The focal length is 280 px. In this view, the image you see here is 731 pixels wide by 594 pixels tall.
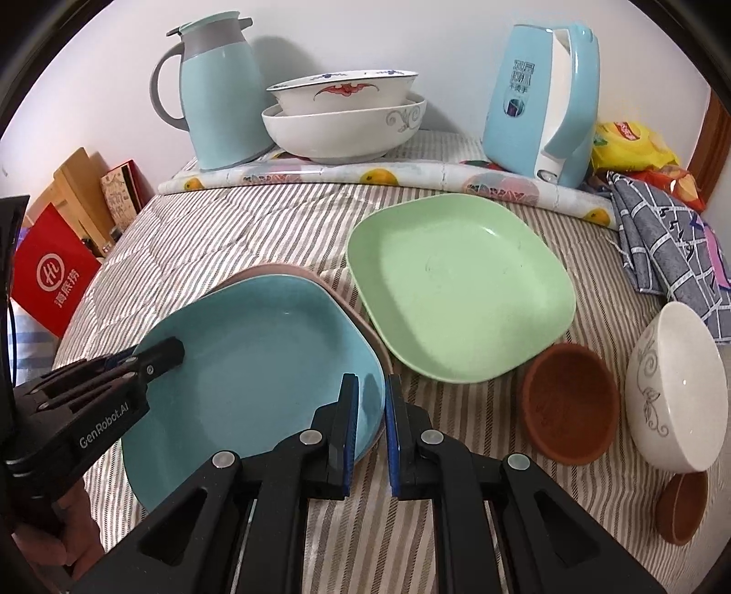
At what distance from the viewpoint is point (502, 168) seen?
28.6 cm

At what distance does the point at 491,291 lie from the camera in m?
0.193

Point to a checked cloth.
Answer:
[672,242]

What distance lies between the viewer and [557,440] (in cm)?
12.5

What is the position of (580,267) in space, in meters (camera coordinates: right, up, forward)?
(0.192, 0.040, 0.204)

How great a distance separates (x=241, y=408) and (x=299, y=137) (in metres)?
0.247

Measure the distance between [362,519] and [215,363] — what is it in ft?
0.423

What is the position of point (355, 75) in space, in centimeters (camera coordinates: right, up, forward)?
(-2.3, 33.9, 29.8)

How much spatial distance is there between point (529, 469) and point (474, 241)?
191 millimetres

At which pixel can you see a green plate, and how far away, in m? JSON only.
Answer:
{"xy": [457, 283], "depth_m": 0.198}

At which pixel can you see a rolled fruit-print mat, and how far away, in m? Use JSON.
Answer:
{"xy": [366, 176], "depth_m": 0.256}

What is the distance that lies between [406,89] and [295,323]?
268 millimetres

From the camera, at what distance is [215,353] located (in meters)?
0.163

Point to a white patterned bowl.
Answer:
[676,393]

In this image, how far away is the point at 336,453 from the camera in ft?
0.240

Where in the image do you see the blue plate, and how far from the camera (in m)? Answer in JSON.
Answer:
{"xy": [256, 361], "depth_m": 0.161}

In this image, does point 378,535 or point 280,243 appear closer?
point 378,535

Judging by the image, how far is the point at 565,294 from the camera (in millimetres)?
156

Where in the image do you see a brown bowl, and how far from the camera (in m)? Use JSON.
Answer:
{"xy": [569, 402], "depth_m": 0.135}

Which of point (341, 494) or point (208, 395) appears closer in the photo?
point (341, 494)

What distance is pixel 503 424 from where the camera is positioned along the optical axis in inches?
5.60

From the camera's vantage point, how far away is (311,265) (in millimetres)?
211

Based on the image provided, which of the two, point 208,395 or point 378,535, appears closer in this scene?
point 378,535
